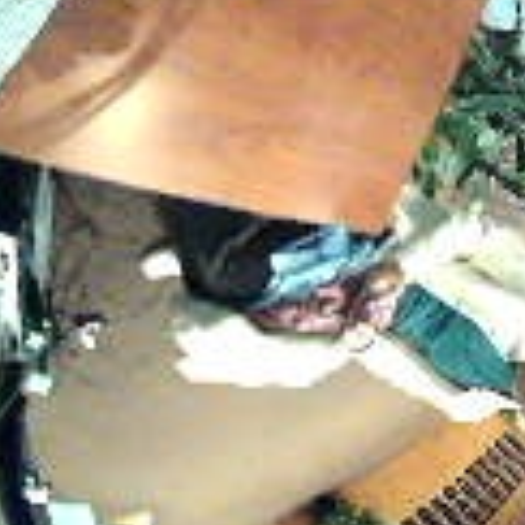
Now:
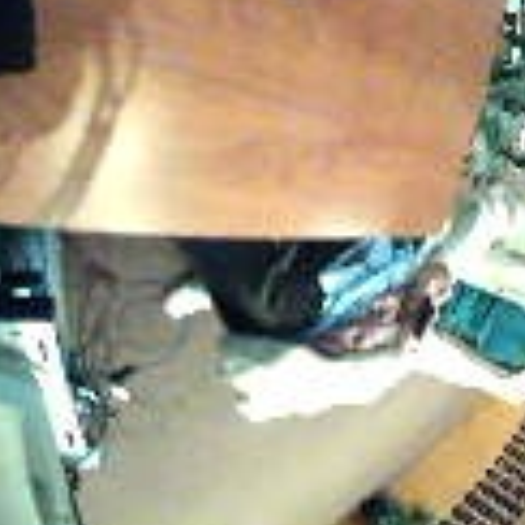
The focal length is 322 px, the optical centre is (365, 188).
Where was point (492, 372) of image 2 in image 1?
[439, 384]
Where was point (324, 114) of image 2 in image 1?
[256, 98]
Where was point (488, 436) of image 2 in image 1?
[453, 455]
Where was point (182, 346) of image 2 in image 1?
[153, 307]
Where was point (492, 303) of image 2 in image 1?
[449, 316]
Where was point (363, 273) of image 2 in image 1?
[314, 259]
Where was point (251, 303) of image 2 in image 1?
[205, 268]
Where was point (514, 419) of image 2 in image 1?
[480, 442]
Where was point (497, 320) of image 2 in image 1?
[451, 334]
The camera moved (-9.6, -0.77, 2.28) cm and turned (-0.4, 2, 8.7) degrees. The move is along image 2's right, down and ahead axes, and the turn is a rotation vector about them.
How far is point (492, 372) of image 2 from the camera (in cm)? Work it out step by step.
Same point in image 1: (439, 384)
Lens distortion: too large to triangulate
Estimated depth ≈ 74.9 cm
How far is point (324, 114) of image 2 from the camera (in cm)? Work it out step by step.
Same point in image 1: (256, 98)
Lens distortion: too large to triangulate
Estimated depth ≈ 27.9 cm
